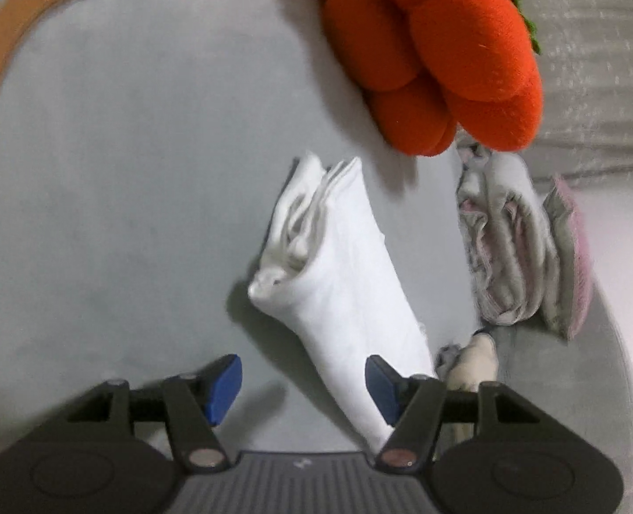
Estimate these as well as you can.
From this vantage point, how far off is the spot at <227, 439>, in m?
0.134

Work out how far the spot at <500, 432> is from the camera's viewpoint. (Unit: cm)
6.1

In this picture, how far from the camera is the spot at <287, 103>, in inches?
8.6

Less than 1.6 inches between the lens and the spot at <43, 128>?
no

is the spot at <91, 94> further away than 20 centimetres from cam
no

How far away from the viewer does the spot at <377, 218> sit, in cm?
32.7

